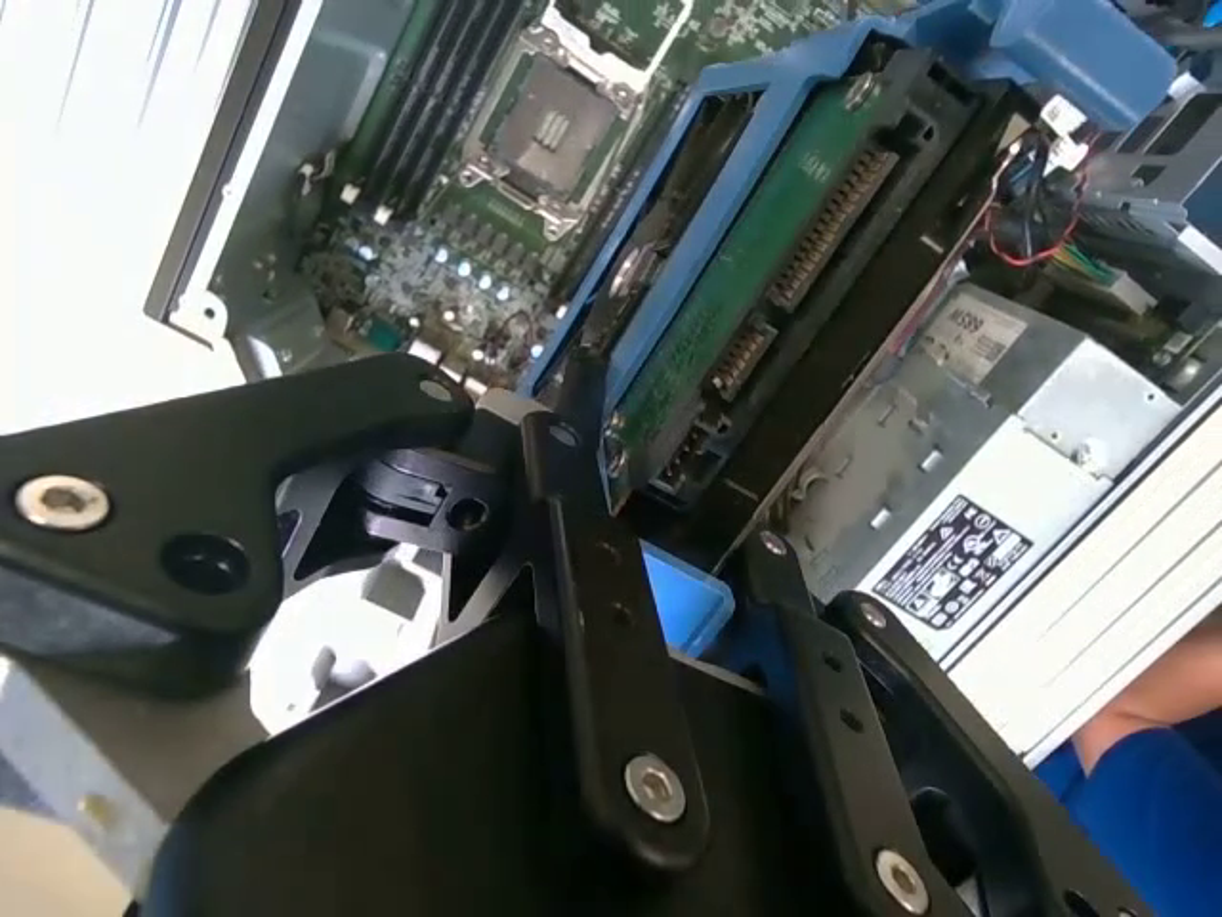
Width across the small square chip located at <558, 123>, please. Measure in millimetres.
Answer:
about 50 mm
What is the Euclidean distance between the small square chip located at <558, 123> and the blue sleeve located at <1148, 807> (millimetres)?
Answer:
about 862 mm
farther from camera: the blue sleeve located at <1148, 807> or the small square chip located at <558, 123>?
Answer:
the blue sleeve
